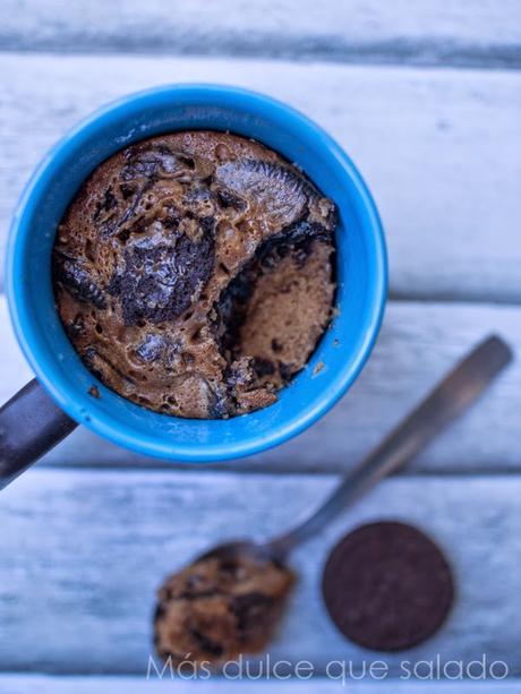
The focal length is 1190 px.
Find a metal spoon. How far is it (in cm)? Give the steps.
Position in the image: (390, 448)
Endpoints: (199, 557), (510, 351)
Span in pixels = √((510 − 199)² + (557 − 351)²) = 373 px
Real span ≈ 12.0 cm
Distance from the camera = focal length × real span ÷ span in pixels = 1190 × 12.0 ÷ 373 = 38.3 cm
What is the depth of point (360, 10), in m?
0.379
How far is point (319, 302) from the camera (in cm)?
33.5
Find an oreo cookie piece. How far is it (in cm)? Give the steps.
Position in the image: (387, 587)
Endpoints: (332, 551), (442, 622)
Span in pixels = √((442 − 332)² + (622 − 551)²) = 131 px
Real span ≈ 4.3 cm
Distance from the camera = focal length × real span ÷ span in pixels = 1190 × 4.3 ÷ 131 = 39.1 cm
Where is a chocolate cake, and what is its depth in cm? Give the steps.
Position in the image: (195, 274)
Endpoints: (161, 410), (231, 136)
Span in pixels = √((231 − 161)² + (410 − 136)²) = 283 px
Real span ≈ 7.7 cm
Distance from the camera = focal length × real span ÷ span in pixels = 1190 × 7.7 ÷ 283 = 32.4 cm
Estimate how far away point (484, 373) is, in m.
0.383
